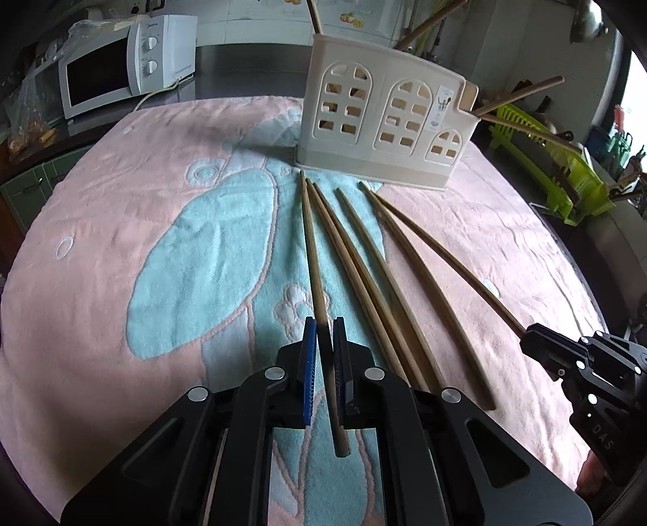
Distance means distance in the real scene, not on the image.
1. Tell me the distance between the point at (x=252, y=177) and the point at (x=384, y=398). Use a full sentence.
The estimated distance from the point at (x=384, y=398) to the point at (x=252, y=177) is 220 millimeters.
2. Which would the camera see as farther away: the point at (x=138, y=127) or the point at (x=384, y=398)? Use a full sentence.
Between the point at (x=138, y=127) and the point at (x=384, y=398), the more distant from the lens is the point at (x=138, y=127).
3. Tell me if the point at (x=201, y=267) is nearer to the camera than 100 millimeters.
no
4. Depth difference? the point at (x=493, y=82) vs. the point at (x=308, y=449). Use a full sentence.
Seen from the camera, the point at (x=493, y=82) lies further off than the point at (x=308, y=449) by about 600 millimeters.
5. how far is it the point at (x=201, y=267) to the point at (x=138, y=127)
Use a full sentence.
The segment joining the point at (x=201, y=267) and the point at (x=138, y=127) has a length of 347 millimeters.
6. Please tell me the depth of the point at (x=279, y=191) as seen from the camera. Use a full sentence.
The depth of the point at (x=279, y=191) is 219 millimeters.
